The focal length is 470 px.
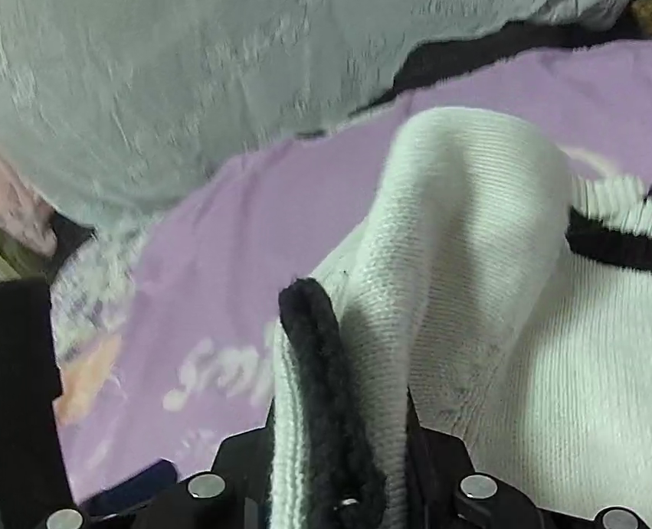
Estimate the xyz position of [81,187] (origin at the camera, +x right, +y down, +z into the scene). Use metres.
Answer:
(-0.500, -0.159, 0.867)

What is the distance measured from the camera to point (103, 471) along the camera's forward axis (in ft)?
1.090

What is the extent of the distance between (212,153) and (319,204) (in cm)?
36.1

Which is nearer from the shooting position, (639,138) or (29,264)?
(639,138)

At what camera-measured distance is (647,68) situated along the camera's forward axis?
246 millimetres

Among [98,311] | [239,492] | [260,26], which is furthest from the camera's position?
[98,311]

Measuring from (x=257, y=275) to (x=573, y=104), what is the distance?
28.8 centimetres

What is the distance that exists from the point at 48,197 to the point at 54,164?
0.535ft

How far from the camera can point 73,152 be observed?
789 mm

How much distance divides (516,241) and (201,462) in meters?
0.233

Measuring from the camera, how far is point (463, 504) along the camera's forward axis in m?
0.071

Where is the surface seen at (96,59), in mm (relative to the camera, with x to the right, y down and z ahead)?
(-363, -326, 634)

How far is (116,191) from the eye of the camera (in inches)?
32.85

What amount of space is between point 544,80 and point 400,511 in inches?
13.88

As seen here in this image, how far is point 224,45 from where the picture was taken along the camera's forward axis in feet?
1.906

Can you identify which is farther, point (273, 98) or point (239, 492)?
point (273, 98)

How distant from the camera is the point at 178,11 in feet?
1.829

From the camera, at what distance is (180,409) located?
33.2 centimetres

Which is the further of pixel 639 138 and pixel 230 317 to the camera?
pixel 230 317

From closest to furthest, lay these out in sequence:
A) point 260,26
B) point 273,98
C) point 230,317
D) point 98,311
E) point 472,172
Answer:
point 472,172 < point 230,317 < point 260,26 < point 273,98 < point 98,311

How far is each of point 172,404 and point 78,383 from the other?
0.838 feet

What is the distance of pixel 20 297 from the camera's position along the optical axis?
10.9cm

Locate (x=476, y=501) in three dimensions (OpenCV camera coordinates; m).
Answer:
(0.025, 0.040, 0.070)
